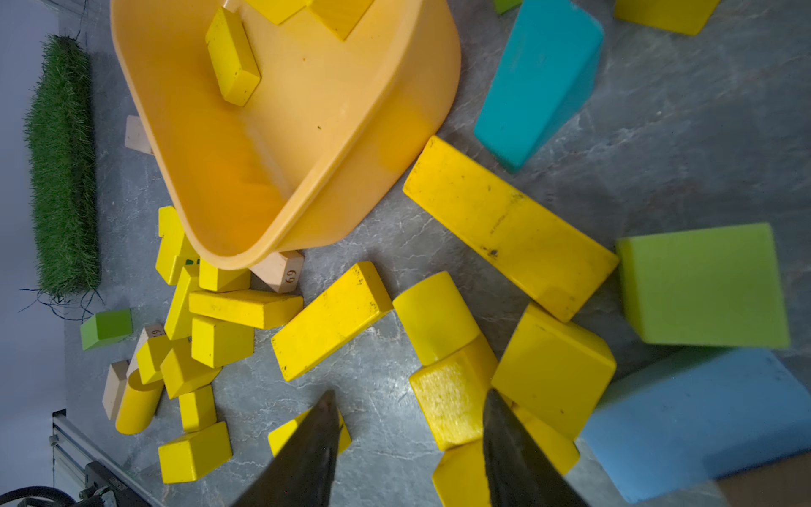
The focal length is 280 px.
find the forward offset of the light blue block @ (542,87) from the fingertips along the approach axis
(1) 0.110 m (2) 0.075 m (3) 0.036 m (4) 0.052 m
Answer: 4
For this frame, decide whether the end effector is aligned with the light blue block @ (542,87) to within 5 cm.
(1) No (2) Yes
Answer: 1
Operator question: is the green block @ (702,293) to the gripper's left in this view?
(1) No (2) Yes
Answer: 1
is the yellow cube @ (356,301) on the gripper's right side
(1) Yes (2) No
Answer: 2
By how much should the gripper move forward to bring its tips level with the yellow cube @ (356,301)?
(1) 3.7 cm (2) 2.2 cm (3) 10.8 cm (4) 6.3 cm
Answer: 4
